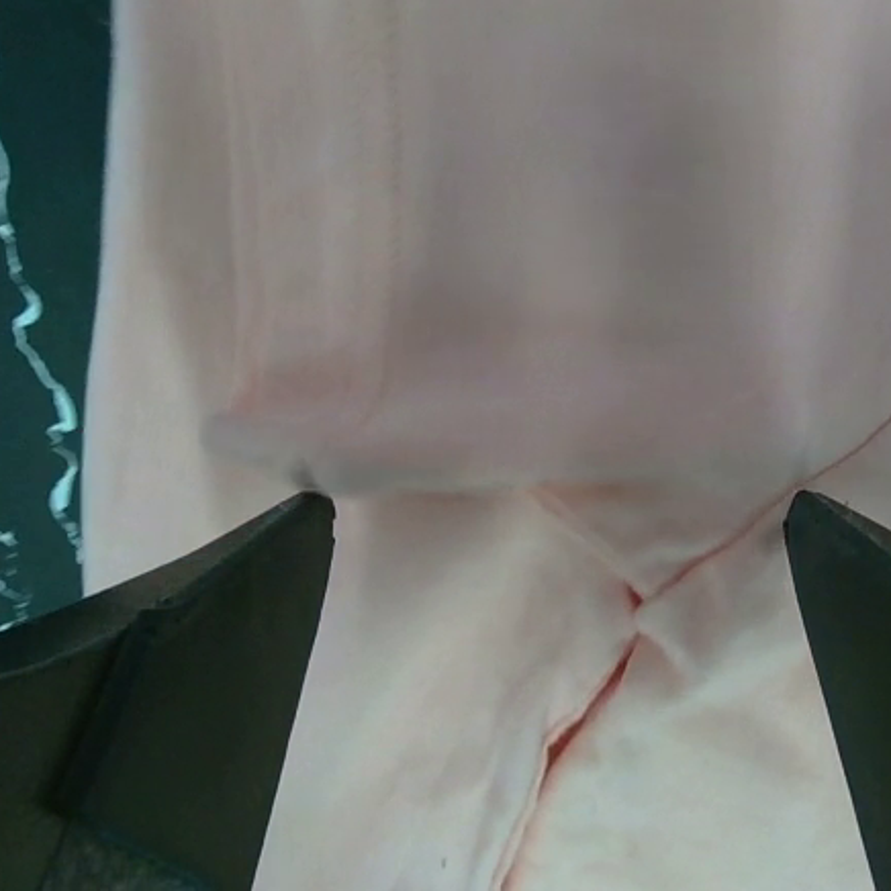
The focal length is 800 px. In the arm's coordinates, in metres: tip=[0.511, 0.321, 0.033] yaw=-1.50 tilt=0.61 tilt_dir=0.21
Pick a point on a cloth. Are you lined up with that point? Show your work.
Cloth: at (546, 236)
Where the gripper would land if lowered straight down: (563, 489)
Error right in the picture ≈ -0.002 m
Error up in the picture ≈ 0.050 m
Picture right, in the arm's axes = (cos(yaw), sin(yaw)) = (cos(-1.50), sin(-1.50)) = (0.071, -0.997)
Picture up, in the arm's axes = (-sin(yaw), cos(yaw)) = (0.997, 0.071)
Move = error right × picture right + error up × picture up = -0.002 × (0.071, -0.997) + 0.050 × (0.997, 0.071) = (0.050, 0.006) m
Goal = tip + move = (0.511, 0.321) + (0.050, 0.006) = (0.561, 0.327) m
Length of the move = √(0.050² + 0.006²) = 0.050 m
Lined up (within 0.02 m)? 0.050 ≥ 0.02, so no
